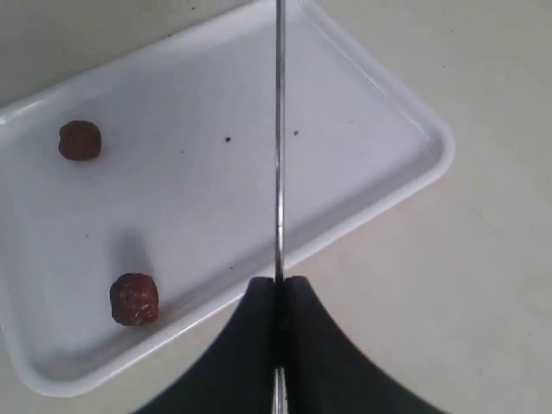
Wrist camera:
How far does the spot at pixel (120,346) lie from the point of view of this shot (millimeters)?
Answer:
206 millimeters.
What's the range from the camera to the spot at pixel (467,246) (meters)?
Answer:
0.228 meters.
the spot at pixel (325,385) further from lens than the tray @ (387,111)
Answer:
No.
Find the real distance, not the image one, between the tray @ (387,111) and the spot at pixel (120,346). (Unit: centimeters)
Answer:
20.5 centimeters.
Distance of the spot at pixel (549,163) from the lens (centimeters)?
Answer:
25.1 centimeters.
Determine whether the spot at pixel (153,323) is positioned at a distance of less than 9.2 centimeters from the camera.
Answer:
No.
